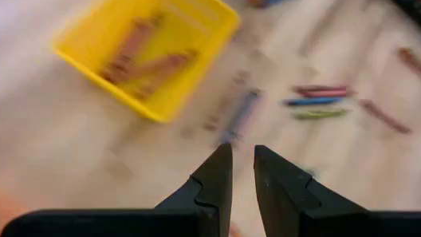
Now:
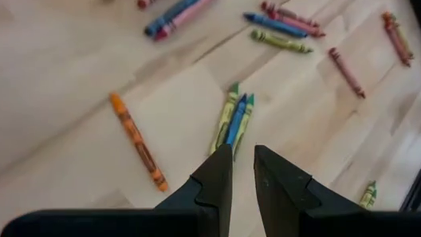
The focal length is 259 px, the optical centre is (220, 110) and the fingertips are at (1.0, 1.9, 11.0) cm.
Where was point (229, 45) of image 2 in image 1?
[281, 134]
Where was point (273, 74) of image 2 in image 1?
[323, 143]
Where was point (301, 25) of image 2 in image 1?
[333, 93]
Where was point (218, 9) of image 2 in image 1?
[264, 108]
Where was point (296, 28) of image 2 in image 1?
[329, 97]
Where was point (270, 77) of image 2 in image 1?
[321, 146]
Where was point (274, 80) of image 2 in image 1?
[325, 148]
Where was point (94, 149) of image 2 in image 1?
out of view
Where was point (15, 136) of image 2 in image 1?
out of view
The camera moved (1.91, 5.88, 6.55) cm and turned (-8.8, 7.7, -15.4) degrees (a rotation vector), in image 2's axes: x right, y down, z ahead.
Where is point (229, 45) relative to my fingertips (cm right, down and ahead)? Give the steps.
In image 1: (281, 134)
Lens distortion: small
Without the rotation = (281, 134) rotated by (8.8, -7.7, 15.4) degrees = (242, 105)
Disparity in y = 105 - 45 = 60 px
Pixels from centre = 105 - 110 = -5 px
Depth = (focal length × move down - pixels from centre × move ahead) / disparity = (259 × 5.88 - (-5) × 6.55) / 60 = (1522.92 - (-32.75)) / 60 = 1555.67 / 60 = 25.9 cm
Right of the camera = (x - centre x) × depth / focal length = (229 - 220) × 25.9 / 259 = 0.9 cm
Down from the camera = (y - centre y) × depth / focal length = (45 - 110) × 25.9 / 259 = -6.5 cm
From the fingertips = (right, down, depth) - fingertips = (0.9, -6.5, 25.9) - (1.0, 1.9, 11.0) = (-0.1, -8.4, 14.9) cm
Between the fingers? no
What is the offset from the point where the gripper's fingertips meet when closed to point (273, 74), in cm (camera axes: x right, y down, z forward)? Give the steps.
In image 1: (323, 143)
Lens distortion: small
Without the rotation = (323, 143) rotated by (8.8, -7.7, 15.4) degrees = (277, 123)
Disparity in y = 123 - 74 = 49 px
Pixels from centre = 123 - 110 = 13 px
Depth = (focal length × move down - pixels from centre × move ahead) / disparity = (259 × 5.88 - 13 × 6.55) / 49 = (1522.92 - 85.15) / 49 = 1437.77 / 49 = 29.3 cm
Right of the camera = (x - centre x) × depth / focal length = (273 - 220) × 29.3 / 259 = 6.0 cm
Down from the camera = (y - centre y) × depth / focal length = (74 - 110) × 29.3 / 259 = -4.1 cm
From the fingertips = (right, down, depth) - fingertips = (6.0, -4.1, 29.3) - (1.0, 1.9, 11.0) = (5.0, -6.0, 18.3) cm
Between the fingers? no
